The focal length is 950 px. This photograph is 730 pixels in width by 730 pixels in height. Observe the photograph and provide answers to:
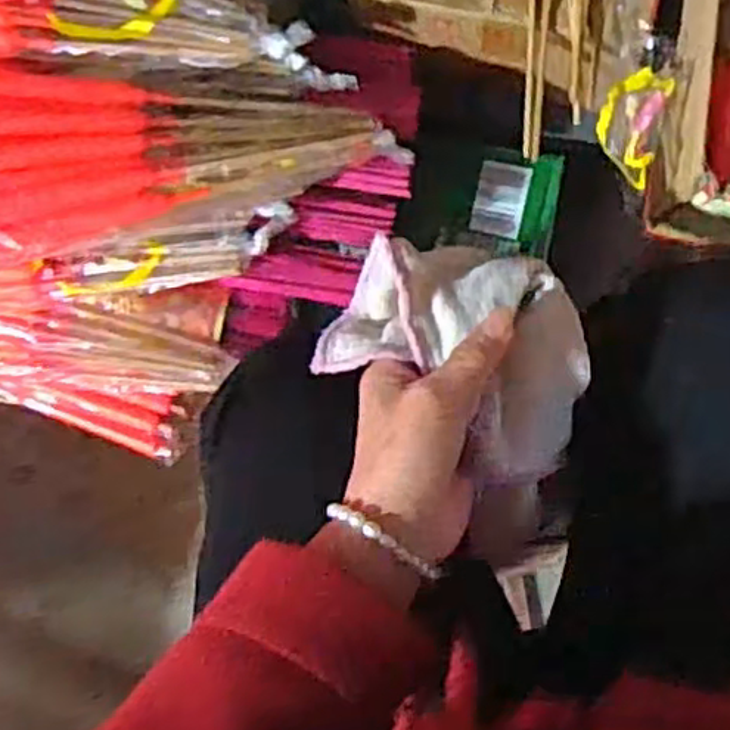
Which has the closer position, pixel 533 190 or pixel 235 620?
pixel 235 620

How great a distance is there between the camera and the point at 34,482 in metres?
1.081

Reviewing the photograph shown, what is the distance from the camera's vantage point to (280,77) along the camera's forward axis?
55.1 centimetres

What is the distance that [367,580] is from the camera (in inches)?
15.60

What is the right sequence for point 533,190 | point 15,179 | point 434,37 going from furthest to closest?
1. point 533,190
2. point 434,37
3. point 15,179

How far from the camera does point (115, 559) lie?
3.797ft

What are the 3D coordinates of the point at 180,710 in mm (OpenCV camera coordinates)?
(-71, 134, 366)

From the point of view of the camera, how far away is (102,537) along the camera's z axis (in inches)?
45.20

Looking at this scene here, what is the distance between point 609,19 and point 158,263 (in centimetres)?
29.3

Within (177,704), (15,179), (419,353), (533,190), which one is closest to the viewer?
(177,704)

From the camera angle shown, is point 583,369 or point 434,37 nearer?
point 583,369

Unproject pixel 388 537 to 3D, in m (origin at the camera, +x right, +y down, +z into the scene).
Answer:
(0.011, 0.074, 0.404)

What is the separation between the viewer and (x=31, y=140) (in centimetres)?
51.1

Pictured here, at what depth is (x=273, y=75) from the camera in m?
0.551

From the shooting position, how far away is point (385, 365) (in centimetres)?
45.2

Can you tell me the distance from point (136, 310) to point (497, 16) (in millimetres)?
288

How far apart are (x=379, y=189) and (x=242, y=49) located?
11.4 cm

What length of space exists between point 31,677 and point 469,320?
86.4 centimetres

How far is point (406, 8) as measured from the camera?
0.552 m

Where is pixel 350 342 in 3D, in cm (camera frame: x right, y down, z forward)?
(-0.7, -1.1, 47.2)

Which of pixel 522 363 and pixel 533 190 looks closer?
pixel 522 363

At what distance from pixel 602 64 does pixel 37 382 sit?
0.422m

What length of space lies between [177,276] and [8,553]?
624mm
